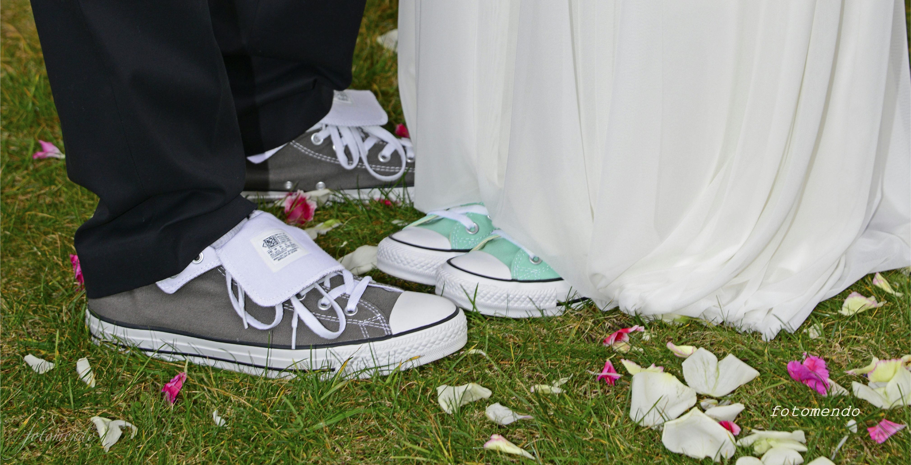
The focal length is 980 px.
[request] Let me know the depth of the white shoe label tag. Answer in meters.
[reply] About 0.737 m.
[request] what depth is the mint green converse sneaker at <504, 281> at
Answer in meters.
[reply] About 0.784 m.
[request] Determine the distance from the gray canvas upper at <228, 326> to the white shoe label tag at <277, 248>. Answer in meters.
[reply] About 0.069 m.
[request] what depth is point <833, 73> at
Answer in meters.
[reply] About 0.728 m.
